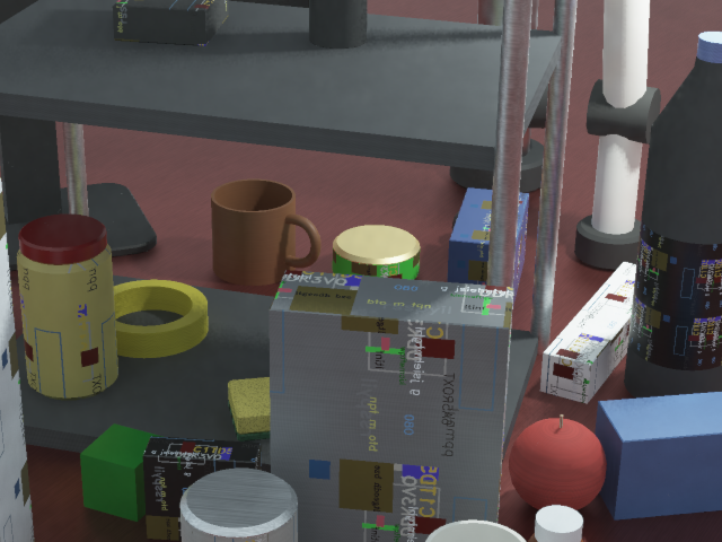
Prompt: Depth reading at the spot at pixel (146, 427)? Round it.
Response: About 1.2 meters.

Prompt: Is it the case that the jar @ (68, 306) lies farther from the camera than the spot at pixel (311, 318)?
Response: yes

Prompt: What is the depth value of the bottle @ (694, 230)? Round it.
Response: The bottle @ (694, 230) sits about 1.2 meters away.

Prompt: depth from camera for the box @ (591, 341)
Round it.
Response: About 1.3 meters.

